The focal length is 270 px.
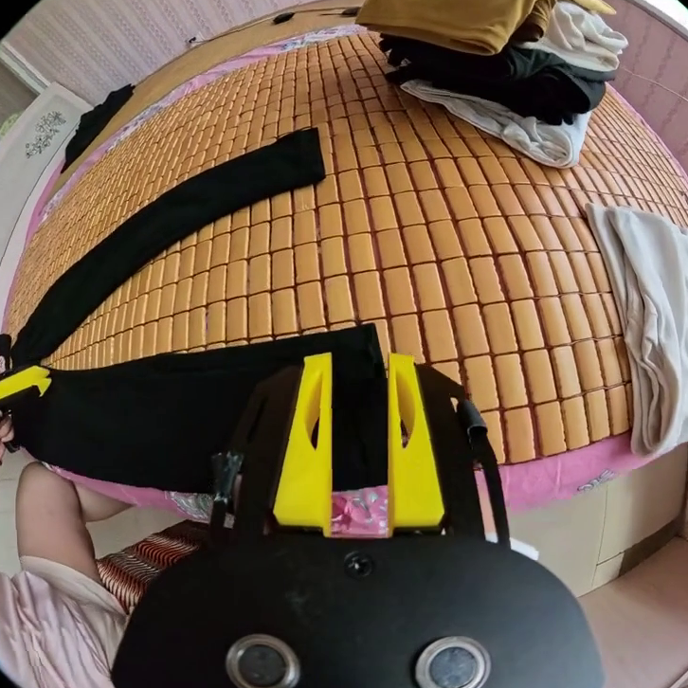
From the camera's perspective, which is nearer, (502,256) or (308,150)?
(502,256)

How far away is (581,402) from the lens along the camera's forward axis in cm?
15.2

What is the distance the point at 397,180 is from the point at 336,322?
156 millimetres

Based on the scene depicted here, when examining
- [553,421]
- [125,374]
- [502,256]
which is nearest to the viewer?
[553,421]

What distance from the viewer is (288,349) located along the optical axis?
0.214 metres

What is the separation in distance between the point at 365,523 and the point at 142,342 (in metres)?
0.301

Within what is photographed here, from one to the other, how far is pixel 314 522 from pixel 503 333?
0.188 metres

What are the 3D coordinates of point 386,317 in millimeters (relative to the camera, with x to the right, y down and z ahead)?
(33, -21, 206)

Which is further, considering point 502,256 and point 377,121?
point 377,121

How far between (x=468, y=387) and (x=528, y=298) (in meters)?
0.090

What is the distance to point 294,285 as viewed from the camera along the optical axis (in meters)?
0.230

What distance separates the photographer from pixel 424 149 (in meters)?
0.236

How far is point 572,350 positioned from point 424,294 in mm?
133

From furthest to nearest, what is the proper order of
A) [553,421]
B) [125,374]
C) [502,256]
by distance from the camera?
[125,374] → [502,256] → [553,421]

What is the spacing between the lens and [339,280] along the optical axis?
220mm

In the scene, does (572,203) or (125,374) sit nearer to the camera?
(572,203)

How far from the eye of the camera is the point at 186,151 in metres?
0.346

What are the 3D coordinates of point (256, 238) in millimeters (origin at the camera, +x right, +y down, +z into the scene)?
(-89, -106, 251)

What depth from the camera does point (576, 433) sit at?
148 millimetres

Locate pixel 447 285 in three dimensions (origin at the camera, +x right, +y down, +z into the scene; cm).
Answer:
(8.2, -4.7, 19.9)

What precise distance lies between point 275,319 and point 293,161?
190mm

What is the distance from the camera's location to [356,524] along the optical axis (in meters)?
0.188

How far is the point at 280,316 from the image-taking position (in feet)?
0.738
